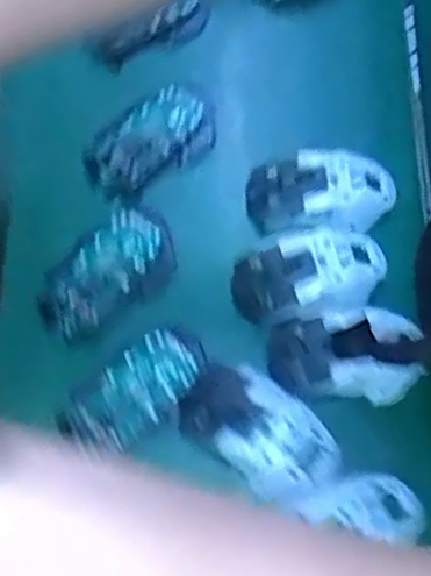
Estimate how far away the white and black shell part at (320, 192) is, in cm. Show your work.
Edge pixels: (245, 195), (397, 190)
Real span ≈ 11.9 cm
Span in the image = sqrt((397 - 245)^2 + (195 - 190)^2) = 152 px
Focal length ≈ 810 px
Depth = focal length * real span / span in the image = 810 * 11.9 / 152 = 63.4 cm
